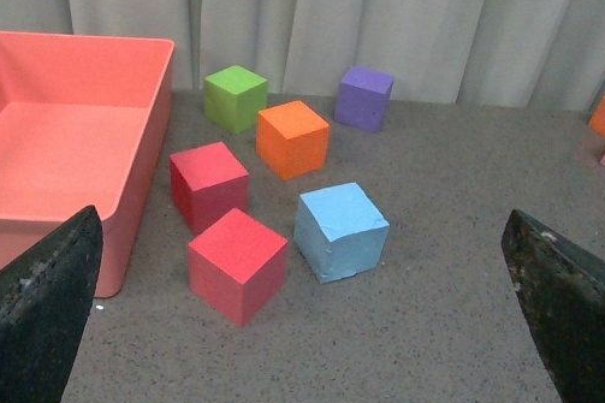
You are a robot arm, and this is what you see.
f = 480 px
Q: Tell me the width of the purple cube at (366, 88) in the real world.
A: about 68 mm
Q: depth of the purple cube at (366, 88)
A: about 627 mm
